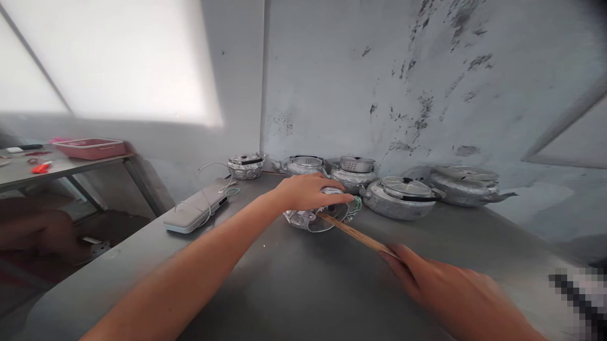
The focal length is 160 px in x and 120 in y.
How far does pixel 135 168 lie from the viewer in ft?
2.877

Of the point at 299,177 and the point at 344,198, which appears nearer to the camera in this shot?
the point at 344,198

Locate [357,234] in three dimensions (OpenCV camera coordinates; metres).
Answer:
(0.093, 0.149, 0.290)

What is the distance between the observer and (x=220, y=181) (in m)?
0.554

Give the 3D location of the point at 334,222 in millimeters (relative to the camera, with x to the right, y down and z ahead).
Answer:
(58, 136, 321)

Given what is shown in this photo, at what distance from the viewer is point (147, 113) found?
652 millimetres

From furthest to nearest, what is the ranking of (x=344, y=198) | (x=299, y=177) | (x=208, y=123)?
(x=208, y=123) → (x=299, y=177) → (x=344, y=198)

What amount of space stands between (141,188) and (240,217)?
1.290 m

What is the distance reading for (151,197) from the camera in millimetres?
1042

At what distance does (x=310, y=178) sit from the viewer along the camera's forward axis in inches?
11.60

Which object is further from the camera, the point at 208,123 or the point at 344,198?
the point at 208,123

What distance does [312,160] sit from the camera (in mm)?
646

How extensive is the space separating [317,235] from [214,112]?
0.694 m

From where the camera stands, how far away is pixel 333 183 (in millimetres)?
330

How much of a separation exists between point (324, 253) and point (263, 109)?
0.606 meters

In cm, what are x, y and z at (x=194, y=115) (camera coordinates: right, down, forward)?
(-47.7, -32.1, 62.5)

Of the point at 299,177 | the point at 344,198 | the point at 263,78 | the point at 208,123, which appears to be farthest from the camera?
the point at 208,123

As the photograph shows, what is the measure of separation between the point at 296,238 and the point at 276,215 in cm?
15.2

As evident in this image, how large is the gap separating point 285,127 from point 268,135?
85 mm

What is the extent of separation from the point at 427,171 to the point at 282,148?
541 mm

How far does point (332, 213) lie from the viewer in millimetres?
402

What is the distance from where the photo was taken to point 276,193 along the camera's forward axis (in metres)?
0.252
